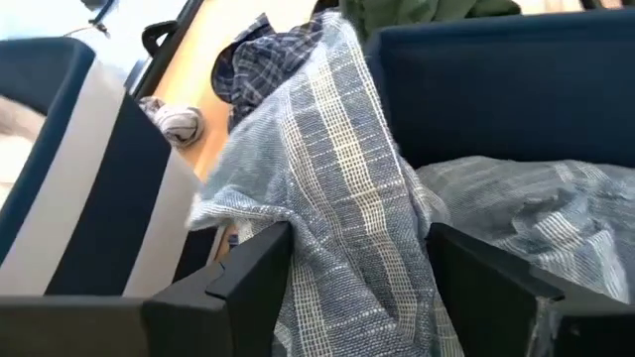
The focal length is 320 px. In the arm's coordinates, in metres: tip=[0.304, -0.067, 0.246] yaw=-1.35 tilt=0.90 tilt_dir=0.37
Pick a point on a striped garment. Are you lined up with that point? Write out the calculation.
Striped garment: pixel (312, 172)
Where the gripper would land if it went straight down: (349, 236)
Offset right in the picture ≈ -0.010 m
Offset up in the picture ≈ 0.017 m
Picture right, in the arm's axes = (cos(yaw), sin(yaw)) = (cos(-1.35), sin(-1.35)) = (0.219, -0.976)
Picture up, in the arm's axes = (-sin(yaw), cos(yaw)) = (0.976, 0.219)
Move = offset right · picture right + offset up · picture up = -0.010 · (0.219, -0.976) + 0.017 · (0.976, 0.219) = (0.014, 0.013) m
New position = tip + move = (0.304, -0.067) + (0.014, 0.013) = (0.318, -0.054) m
Distance to move = √(0.014² + 0.013²) = 0.019 m
Lined up (within 0.02 m)? 0.019 < 0.02, so yes
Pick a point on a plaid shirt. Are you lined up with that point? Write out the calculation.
Plaid shirt: pixel (265, 55)
Where the gripper would land if it went straight down: (349, 236)
Offset right in the picture ≈ -0.122 m
Offset up in the picture ≈ 0.338 m
Picture right, in the arm's axes = (cos(yaw), sin(yaw)) = (cos(-1.35), sin(-1.35)) = (0.219, -0.976)
Picture up, in the arm's axes = (-sin(yaw), cos(yaw)) = (0.976, 0.219)
Move = offset right · picture right + offset up · picture up = -0.122 · (0.219, -0.976) + 0.338 · (0.976, 0.219) = (0.303, 0.193) m
New position = tip + move = (0.304, -0.067) + (0.303, 0.193) = (0.607, 0.126) m
Distance to move = √(0.303² + 0.193²) = 0.359 m
Lined up (within 0.02 m)? 0.359 ≥ 0.02, so no
